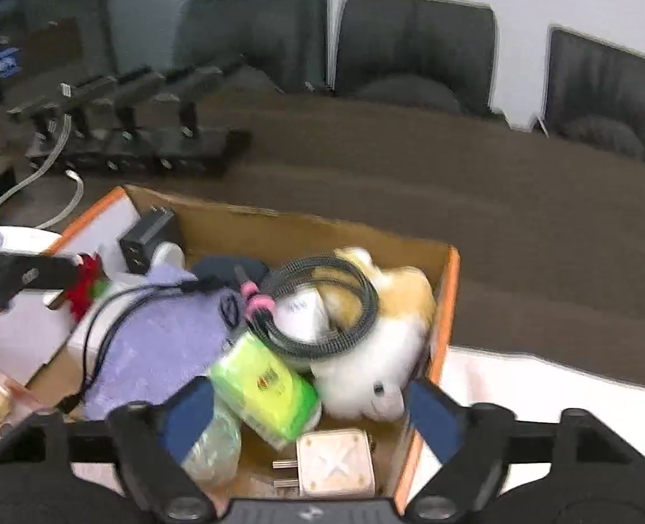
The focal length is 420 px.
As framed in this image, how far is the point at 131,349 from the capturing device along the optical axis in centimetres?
26.5

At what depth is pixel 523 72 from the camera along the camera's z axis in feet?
7.370

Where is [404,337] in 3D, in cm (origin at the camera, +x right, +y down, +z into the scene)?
(5.5, 5.0, 27.5)

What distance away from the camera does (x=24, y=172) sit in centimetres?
60.8

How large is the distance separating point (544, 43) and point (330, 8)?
4.537ft

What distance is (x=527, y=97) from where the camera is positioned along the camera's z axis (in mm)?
2337

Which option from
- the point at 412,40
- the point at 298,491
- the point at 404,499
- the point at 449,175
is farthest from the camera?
the point at 412,40

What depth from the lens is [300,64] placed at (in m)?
1.256

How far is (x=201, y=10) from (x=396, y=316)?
1.434m

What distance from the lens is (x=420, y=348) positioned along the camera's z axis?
0.279 metres

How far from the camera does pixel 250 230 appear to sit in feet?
1.212

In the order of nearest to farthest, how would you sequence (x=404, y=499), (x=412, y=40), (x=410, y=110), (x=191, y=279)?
(x=404, y=499) → (x=191, y=279) → (x=410, y=110) → (x=412, y=40)

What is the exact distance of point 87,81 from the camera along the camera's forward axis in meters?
0.639

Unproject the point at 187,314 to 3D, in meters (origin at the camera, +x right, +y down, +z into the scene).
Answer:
(-0.098, 0.038, 0.296)

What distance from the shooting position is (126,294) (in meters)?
0.305

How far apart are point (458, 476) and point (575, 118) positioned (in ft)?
4.689

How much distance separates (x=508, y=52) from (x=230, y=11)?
180.6cm

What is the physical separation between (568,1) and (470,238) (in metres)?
2.462

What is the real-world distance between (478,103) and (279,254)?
3.341ft

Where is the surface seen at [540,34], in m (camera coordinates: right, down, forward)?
(1.330, -1.403, 2.053)

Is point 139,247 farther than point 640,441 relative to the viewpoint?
Yes

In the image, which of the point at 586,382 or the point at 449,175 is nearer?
the point at 586,382
